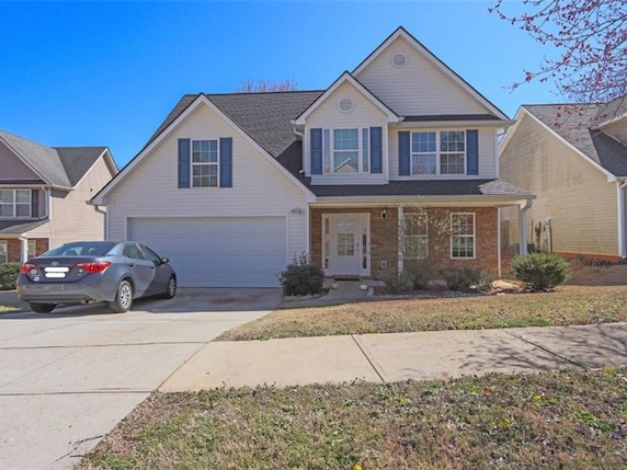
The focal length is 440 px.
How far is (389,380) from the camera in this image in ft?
14.3

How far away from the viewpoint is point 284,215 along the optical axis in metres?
13.8

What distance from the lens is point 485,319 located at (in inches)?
277

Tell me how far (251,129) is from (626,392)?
50.1ft

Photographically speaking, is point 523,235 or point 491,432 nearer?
point 491,432

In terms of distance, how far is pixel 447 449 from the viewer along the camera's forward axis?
297 cm

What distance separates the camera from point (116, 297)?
8956 mm

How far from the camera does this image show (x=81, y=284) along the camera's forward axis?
27.5ft

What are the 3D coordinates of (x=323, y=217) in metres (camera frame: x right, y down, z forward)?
(0.36, -0.62, 15.65)

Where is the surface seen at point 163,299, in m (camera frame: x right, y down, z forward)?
(-3.93, 1.70, 11.49)

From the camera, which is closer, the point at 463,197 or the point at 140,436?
the point at 140,436

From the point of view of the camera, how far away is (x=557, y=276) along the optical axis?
11243 millimetres

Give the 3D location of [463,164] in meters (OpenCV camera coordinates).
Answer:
(5.12, -2.40, 15.26)

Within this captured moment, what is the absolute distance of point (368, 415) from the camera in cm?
351

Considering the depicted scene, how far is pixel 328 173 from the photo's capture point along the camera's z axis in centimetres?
1498

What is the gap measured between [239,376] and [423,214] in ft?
30.6

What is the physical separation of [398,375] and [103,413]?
9.10 ft

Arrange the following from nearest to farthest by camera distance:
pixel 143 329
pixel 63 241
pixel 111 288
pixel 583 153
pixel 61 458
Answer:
pixel 61 458
pixel 143 329
pixel 111 288
pixel 583 153
pixel 63 241

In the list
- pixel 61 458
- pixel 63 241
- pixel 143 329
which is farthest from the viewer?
pixel 63 241

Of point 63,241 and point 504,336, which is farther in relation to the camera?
point 63,241

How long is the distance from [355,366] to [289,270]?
6940mm

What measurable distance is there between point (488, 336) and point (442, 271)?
20.5ft

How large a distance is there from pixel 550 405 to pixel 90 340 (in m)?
5.89
